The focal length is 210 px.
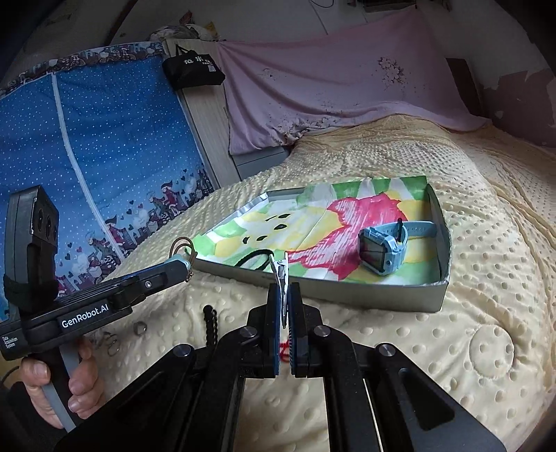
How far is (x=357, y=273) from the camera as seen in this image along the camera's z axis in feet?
0.706

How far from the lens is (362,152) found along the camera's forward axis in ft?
2.146

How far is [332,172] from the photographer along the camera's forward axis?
0.575 m

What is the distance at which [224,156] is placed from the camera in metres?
1.459

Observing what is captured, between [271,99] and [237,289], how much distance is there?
1.530 m

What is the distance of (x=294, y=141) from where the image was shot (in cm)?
126.7

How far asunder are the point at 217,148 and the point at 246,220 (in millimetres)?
1204

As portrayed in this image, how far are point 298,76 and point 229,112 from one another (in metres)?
0.603

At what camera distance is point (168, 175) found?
100.6cm

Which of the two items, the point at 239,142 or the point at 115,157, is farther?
the point at 239,142

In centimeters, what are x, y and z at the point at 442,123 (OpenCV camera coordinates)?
(87.5, -59.1, 77.2)

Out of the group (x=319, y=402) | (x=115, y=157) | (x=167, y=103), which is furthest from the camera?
(x=167, y=103)

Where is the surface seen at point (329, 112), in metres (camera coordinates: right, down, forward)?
(0.313, -0.759, 1.144)

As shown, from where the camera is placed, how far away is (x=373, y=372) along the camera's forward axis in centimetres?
6.0

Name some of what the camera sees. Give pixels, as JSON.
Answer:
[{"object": "blue dotted curtain", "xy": [104, 139]}]

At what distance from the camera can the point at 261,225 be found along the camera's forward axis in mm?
404

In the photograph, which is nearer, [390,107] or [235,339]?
[235,339]

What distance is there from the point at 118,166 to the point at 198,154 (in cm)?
57.7
